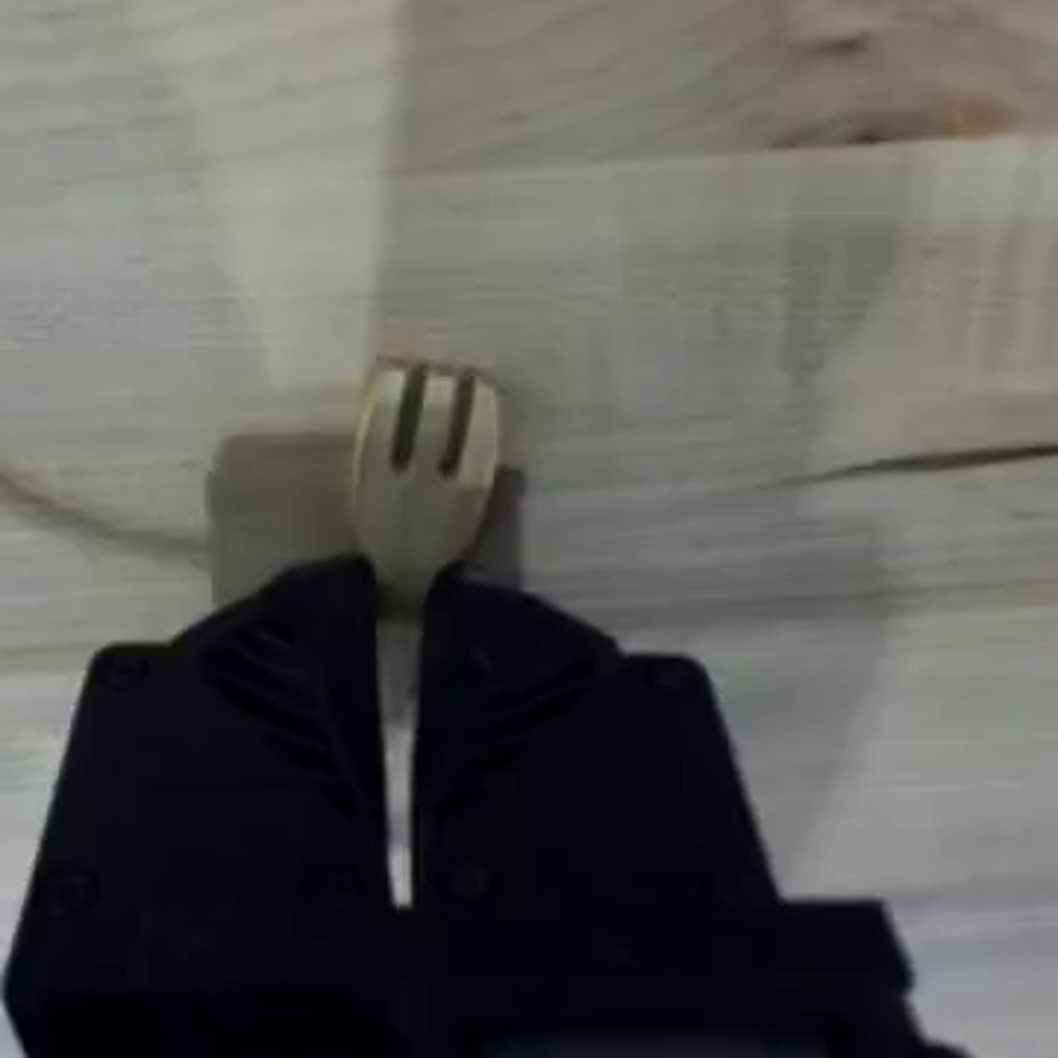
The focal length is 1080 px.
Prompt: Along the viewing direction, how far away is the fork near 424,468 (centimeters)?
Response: Approximately 20.1 centimeters.

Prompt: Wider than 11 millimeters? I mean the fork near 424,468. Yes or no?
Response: yes

